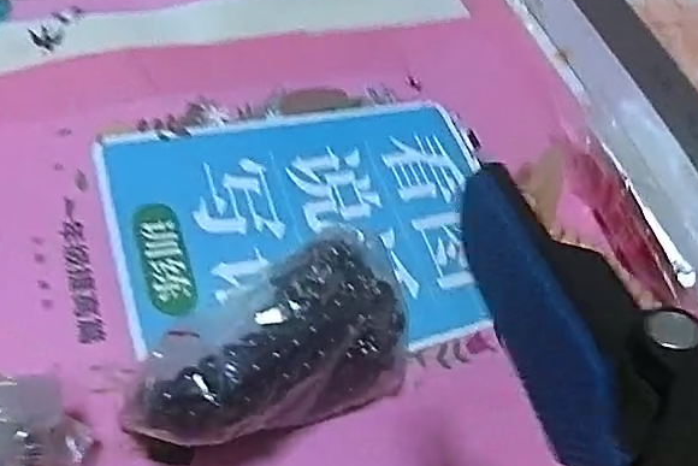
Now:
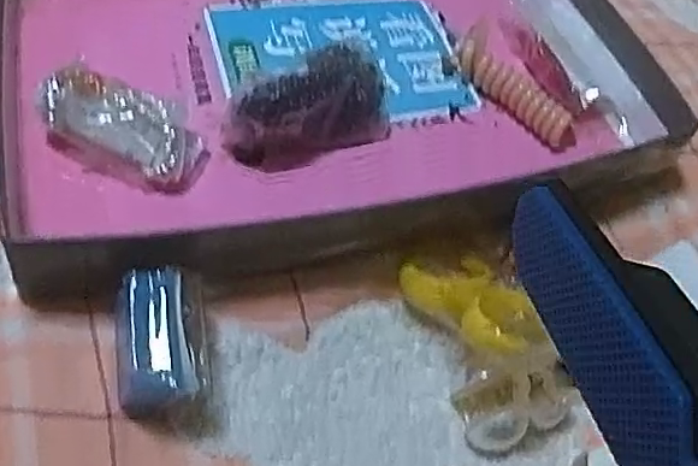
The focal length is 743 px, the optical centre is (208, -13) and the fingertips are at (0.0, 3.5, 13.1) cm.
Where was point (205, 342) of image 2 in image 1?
out of view
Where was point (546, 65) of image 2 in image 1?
[627, 220]
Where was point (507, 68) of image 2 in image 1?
[573, 230]
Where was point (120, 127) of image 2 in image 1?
out of view
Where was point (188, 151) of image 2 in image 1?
[60, 459]
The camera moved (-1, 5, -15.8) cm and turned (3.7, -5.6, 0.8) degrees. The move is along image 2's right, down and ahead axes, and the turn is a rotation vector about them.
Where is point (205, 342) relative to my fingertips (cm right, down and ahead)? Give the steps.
Match in image 1: out of view, so can't triangulate
Depth by eye ≈ 22.6 cm
Right of the camera ≈ -0.1 cm
Down from the camera ≈ 11.7 cm
Offset = (right, down, depth) - fingertips = (-0.1, 11.7, 22.6) - (0.0, 3.5, 13.1) = (-0.1, 8.2, 9.5) cm
Between the fingers? no
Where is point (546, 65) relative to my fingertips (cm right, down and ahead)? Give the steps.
Match in image 1: (627, 220)
Lens distortion: too large to triangulate
Depth by eye ≈ 34.1 cm
Right of the camera ≈ 16.8 cm
Down from the camera ≈ 3.9 cm
Offset = (right, down, depth) - fingertips = (16.8, 3.9, 34.1) - (0.0, 3.5, 13.1) = (16.8, 0.4, 21.0) cm
Between the fingers? no
